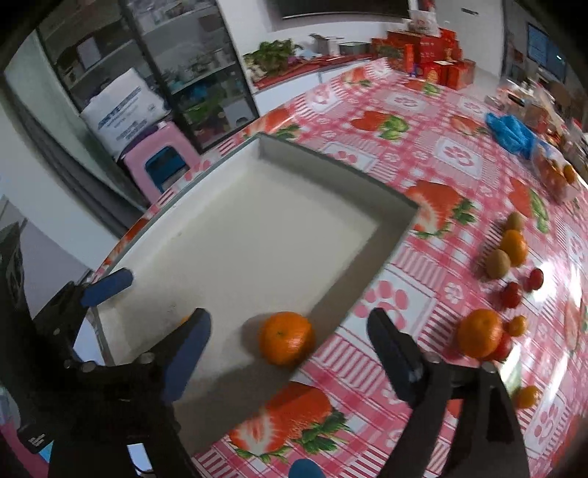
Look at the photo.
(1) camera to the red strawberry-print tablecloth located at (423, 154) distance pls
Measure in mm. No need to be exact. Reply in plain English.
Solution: The distance between the lens and the red strawberry-print tablecloth located at (423, 154) is 236 millimetres.
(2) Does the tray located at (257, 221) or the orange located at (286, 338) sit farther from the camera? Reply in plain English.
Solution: Given the tray located at (257, 221) and the orange located at (286, 338), the farther one from the lens is the tray.
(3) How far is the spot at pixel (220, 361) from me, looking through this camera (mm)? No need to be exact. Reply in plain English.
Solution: The spot at pixel (220, 361) appears at a camera distance of 163 millimetres.
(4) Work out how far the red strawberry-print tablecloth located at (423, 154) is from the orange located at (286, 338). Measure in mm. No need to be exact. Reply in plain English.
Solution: The red strawberry-print tablecloth located at (423, 154) and the orange located at (286, 338) are 272 millimetres apart.
